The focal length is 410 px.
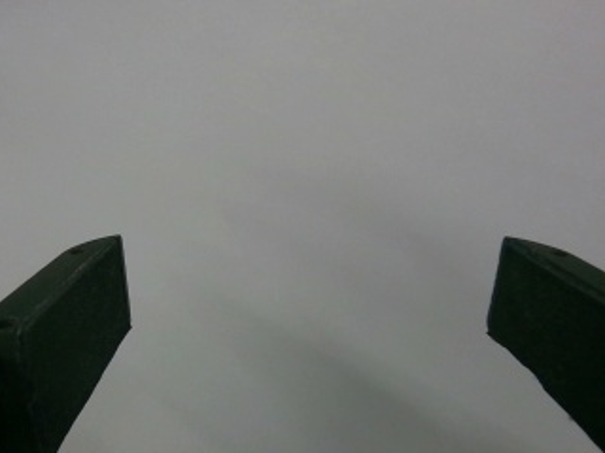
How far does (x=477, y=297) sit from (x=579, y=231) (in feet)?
0.202

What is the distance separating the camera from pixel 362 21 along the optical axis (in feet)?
0.909

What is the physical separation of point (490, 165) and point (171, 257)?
0.152 meters

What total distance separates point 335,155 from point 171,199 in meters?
0.078

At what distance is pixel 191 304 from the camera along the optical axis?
5.64 inches

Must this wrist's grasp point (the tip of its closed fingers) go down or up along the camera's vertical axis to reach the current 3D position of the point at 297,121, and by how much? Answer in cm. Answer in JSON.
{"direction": "up", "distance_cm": 6.0}

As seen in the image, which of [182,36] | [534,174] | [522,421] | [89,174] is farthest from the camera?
[182,36]

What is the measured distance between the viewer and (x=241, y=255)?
15.7cm

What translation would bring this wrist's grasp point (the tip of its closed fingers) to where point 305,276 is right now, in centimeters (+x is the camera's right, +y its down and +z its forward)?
(0.1, 1.2, 4.1)

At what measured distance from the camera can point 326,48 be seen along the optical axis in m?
0.254

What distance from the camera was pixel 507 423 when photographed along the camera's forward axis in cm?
12.9

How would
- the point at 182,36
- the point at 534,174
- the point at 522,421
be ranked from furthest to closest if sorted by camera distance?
the point at 182,36 → the point at 534,174 → the point at 522,421

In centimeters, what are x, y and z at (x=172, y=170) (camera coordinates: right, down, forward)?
(-5.9, -2.5, 18.2)

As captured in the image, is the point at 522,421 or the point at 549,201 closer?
the point at 522,421

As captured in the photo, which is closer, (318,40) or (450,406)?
(450,406)

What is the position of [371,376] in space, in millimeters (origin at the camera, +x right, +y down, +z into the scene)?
(22, 48, 134)

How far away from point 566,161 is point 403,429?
156 mm

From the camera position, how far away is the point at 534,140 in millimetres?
214

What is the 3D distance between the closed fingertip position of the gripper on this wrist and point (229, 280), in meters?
0.049

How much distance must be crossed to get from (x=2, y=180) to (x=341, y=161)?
15.2 cm

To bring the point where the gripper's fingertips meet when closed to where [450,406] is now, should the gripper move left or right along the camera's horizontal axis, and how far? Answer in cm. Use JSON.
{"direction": "right", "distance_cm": 4.6}

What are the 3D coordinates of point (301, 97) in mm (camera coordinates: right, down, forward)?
(-1, -70, 221)

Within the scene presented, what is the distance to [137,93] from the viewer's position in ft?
0.701

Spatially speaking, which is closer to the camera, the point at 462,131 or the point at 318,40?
the point at 462,131

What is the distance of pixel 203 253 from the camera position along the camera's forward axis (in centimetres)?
15.6

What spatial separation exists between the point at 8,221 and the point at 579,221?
9.36 inches

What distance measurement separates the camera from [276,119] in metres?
0.208
